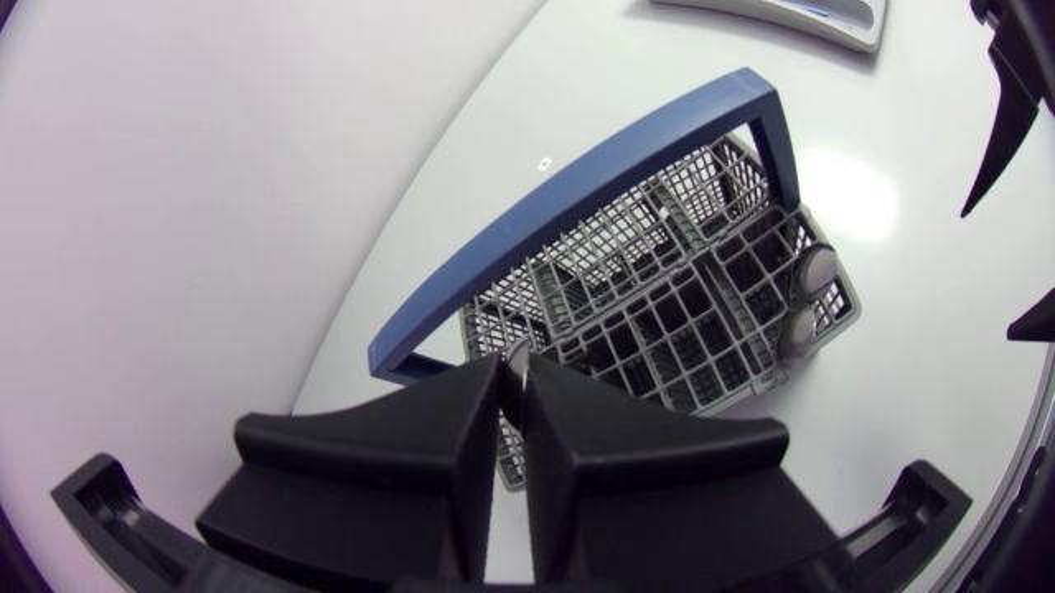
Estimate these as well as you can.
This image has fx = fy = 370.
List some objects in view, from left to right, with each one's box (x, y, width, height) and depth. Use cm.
1. gray dishwasher cutlery basket: [369, 69, 491, 346]; 17.8 cm
2. gray plastic tray: [460, 135, 400, 356]; 17.5 cm

